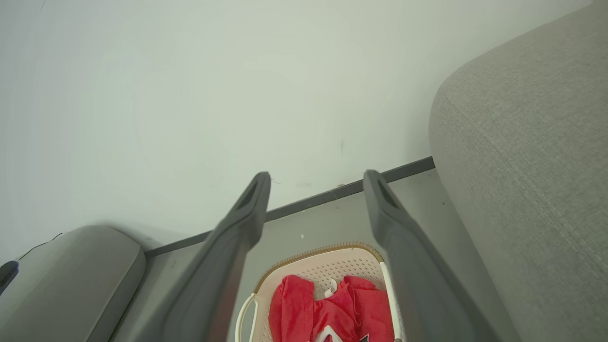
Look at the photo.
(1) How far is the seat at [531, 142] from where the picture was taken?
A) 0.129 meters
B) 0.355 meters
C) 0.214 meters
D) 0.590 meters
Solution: C
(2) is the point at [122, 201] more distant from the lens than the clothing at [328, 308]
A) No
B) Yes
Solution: B
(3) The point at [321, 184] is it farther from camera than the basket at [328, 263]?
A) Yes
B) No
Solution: A
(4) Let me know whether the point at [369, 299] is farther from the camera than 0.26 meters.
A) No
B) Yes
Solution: B
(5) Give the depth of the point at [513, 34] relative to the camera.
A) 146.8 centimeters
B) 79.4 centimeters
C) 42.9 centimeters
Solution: C
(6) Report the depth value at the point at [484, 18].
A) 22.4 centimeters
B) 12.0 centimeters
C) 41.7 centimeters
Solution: C
